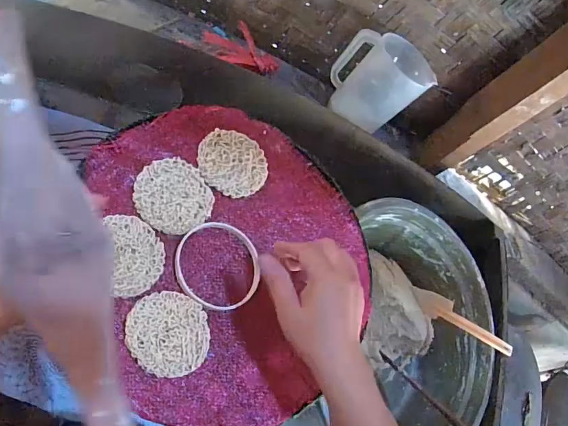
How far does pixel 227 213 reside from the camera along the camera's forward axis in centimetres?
44.7

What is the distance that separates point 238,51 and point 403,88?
281 millimetres

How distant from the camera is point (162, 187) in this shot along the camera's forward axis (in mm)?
411

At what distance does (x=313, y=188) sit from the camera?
510 mm

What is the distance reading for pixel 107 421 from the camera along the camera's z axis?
0.19m

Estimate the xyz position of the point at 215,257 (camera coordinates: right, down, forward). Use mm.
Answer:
(-70, 45, 424)

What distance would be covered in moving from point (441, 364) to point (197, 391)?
1.761 feet

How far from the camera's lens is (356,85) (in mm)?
718

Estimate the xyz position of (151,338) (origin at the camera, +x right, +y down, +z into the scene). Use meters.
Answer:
(-0.115, 0.113, 0.352)

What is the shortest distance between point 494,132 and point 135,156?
1.974 ft

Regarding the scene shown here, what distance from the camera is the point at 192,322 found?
37.9 centimetres

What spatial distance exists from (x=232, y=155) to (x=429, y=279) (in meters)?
0.47

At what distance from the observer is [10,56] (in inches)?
6.77

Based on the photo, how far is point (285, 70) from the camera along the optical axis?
29.45 inches

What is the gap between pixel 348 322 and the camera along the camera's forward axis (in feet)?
1.12

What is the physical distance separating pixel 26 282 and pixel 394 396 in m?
0.72

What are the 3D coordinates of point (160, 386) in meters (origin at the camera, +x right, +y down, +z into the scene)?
(-0.106, 0.156, 0.345)

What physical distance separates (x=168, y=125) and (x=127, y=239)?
138 mm
